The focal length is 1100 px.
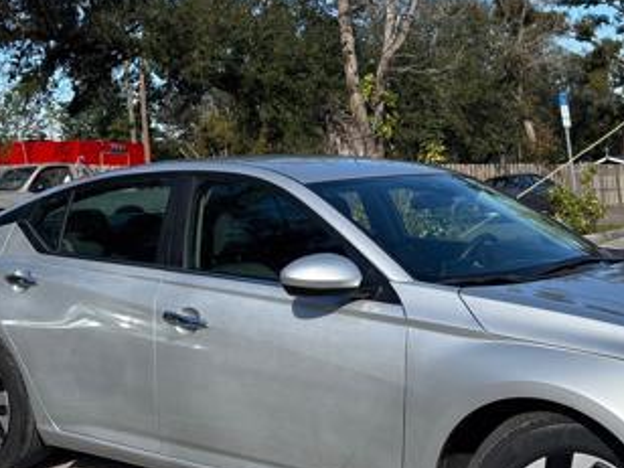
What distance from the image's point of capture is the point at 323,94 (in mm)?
25711

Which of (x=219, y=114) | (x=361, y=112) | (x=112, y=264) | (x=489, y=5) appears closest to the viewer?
(x=112, y=264)

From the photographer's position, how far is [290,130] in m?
26.3

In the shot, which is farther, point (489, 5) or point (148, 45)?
point (489, 5)

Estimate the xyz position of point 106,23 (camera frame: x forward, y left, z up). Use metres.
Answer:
(25.60, 4.68, 4.82)

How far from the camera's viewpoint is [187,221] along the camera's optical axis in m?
4.79

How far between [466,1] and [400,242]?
127ft

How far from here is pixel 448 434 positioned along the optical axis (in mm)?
3707

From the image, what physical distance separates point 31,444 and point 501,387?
2656mm

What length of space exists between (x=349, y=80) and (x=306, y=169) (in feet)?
39.8

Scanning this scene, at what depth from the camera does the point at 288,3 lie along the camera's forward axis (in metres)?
24.9

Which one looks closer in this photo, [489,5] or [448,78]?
[448,78]

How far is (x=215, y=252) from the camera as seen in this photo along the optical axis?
4.66 meters

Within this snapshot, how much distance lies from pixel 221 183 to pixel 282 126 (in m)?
21.7

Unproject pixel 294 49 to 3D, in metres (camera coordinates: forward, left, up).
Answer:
(24.87, 0.38, 4.16)

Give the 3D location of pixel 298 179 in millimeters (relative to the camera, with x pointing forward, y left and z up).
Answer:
(4584, 53, 227)

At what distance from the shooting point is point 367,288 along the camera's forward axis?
401cm

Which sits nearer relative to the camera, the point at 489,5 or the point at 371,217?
the point at 371,217

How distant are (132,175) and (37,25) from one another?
2199cm

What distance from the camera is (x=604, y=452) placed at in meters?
3.38

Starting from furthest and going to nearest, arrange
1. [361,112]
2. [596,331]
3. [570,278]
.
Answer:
[361,112] → [570,278] → [596,331]

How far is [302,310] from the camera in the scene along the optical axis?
415cm

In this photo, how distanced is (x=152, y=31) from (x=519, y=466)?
22.9 metres
